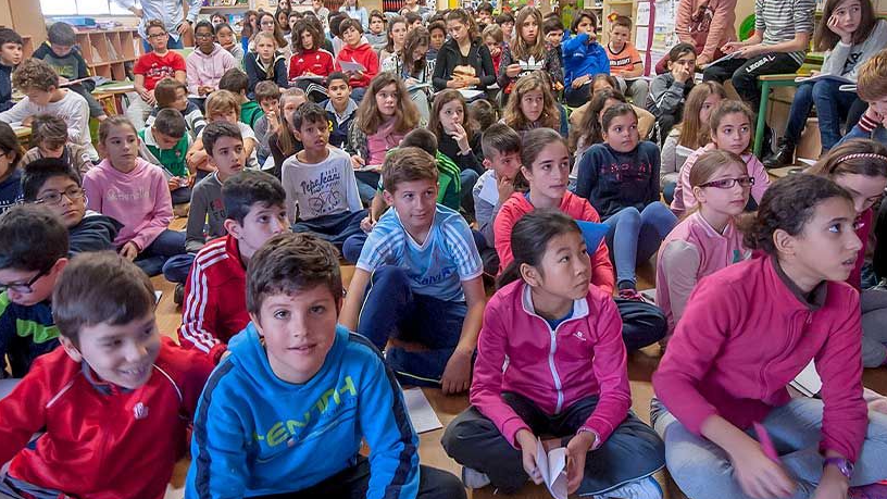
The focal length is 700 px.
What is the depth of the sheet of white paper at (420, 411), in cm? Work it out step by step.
Edges: (406, 388), (431, 431)
Actual span: about 13.5 cm
Span in the image = sqrt((431 - 406)^2 + (431 - 388)^2) = 50 px
Distance from the camera = focal length * actual span / span in the image = 700 * 13.5 / 50 = 189.0 cm
